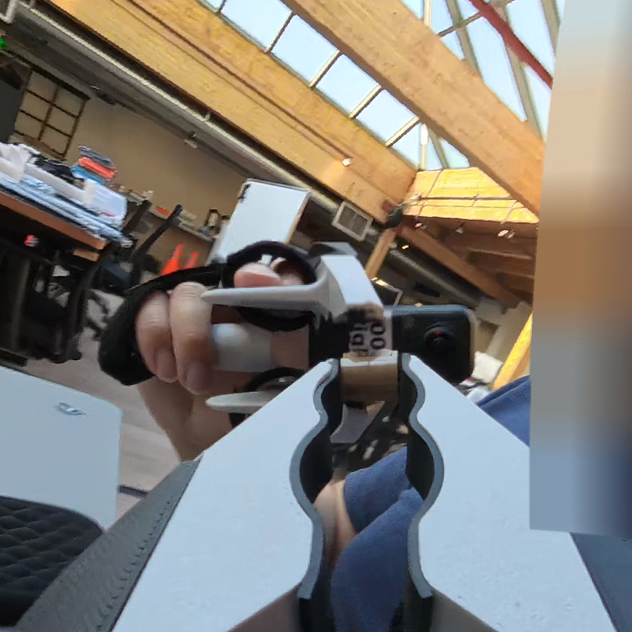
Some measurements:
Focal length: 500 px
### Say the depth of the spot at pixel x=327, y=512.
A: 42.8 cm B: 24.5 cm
A: 42.8 cm

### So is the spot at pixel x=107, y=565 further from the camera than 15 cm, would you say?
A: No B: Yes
A: No

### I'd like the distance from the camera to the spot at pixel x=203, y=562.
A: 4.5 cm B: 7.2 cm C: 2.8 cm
B: 7.2 cm

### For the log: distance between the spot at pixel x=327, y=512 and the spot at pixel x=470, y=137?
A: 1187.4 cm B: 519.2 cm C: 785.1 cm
B: 519.2 cm

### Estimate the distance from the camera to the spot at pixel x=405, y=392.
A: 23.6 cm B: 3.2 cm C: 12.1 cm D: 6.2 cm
C: 12.1 cm

